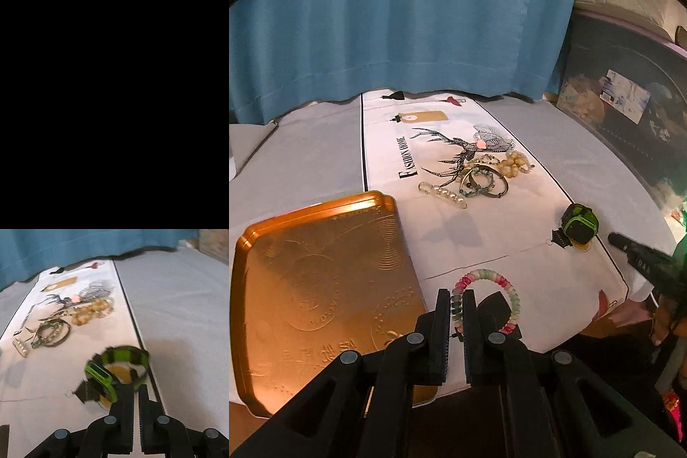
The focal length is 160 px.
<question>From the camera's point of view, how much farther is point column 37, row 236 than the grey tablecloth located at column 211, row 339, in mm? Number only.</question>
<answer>284</answer>
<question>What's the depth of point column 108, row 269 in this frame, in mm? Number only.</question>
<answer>461</answer>
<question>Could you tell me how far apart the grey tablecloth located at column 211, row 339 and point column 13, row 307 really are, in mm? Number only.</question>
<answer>542</answer>
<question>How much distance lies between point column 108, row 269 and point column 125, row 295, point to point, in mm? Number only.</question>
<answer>200</answer>
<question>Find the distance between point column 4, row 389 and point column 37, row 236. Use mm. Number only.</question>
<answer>584</answer>
